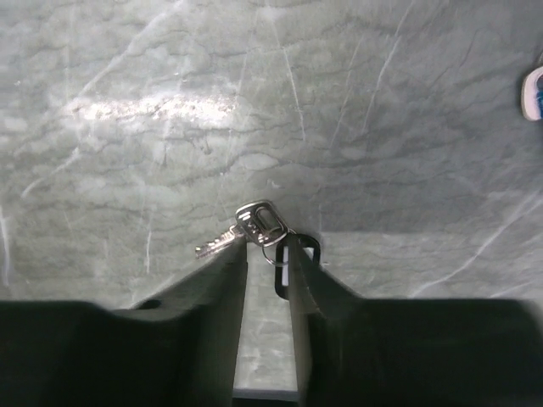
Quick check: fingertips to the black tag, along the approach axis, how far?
0.6cm.
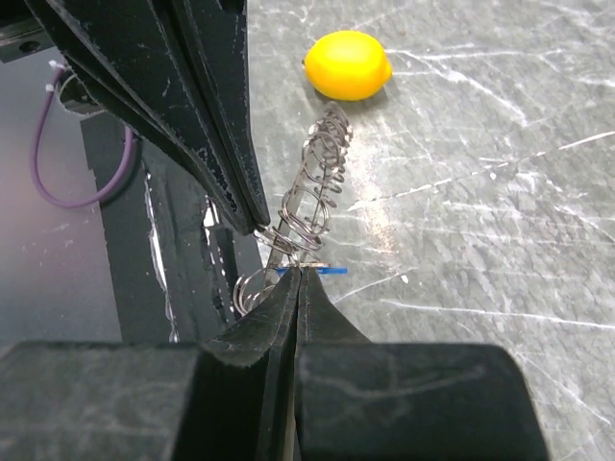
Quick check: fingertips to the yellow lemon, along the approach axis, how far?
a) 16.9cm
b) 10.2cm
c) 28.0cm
c
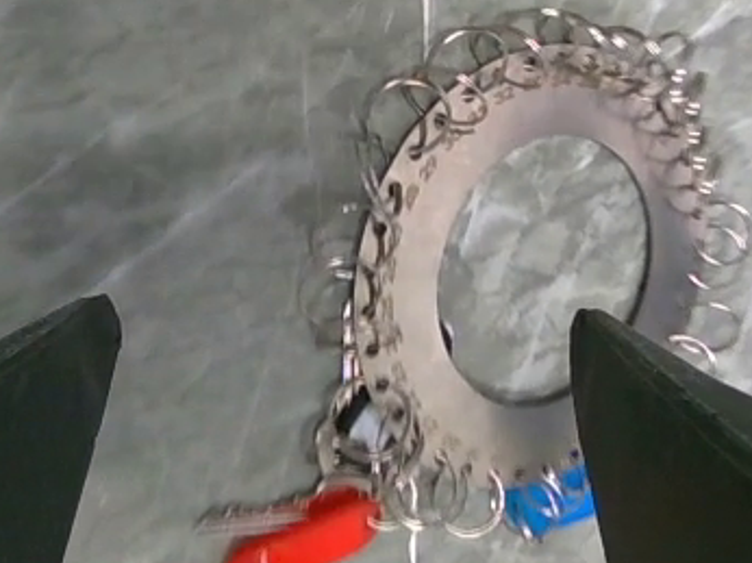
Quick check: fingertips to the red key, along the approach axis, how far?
0.5cm.
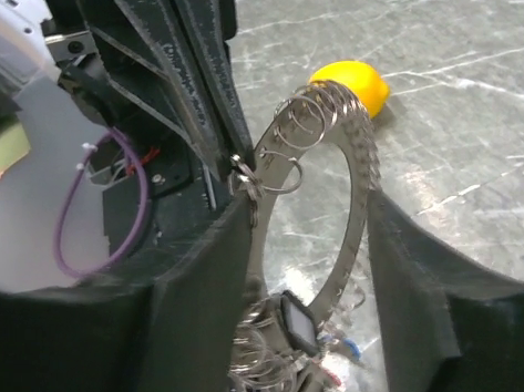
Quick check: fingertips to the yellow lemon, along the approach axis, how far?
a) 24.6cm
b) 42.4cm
a
